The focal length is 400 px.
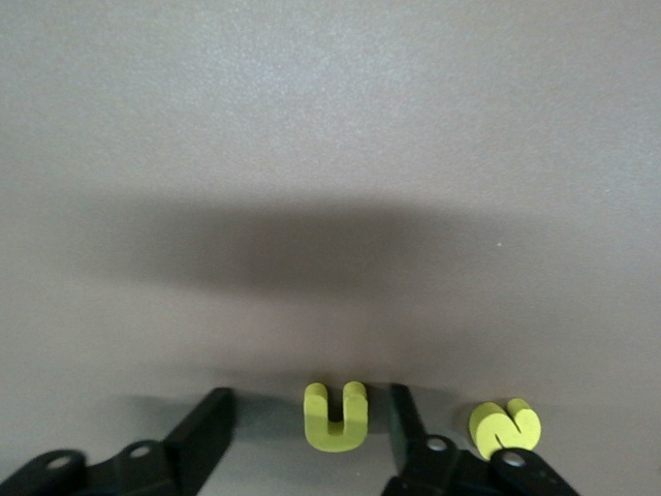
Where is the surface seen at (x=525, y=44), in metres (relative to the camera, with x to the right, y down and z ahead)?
(0.060, -0.065, 0.124)

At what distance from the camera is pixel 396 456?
0.455 ft

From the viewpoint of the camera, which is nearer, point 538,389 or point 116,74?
point 116,74

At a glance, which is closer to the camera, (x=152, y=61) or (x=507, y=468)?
(x=507, y=468)

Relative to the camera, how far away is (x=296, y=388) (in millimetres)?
146

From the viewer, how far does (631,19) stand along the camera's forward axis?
124 mm

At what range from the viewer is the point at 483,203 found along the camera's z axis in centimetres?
13.4

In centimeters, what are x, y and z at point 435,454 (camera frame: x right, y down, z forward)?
(2.8, 5.5, 10.8)

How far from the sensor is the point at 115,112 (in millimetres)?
124

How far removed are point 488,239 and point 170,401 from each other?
0.127m

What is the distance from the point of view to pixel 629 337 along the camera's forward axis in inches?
5.83

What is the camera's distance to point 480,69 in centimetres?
12.5

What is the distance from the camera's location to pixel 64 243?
13.2 cm

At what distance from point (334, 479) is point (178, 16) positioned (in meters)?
0.170

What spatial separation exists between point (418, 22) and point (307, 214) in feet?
0.224

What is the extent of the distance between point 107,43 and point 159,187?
0.146 feet

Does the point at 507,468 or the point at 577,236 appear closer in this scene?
the point at 507,468
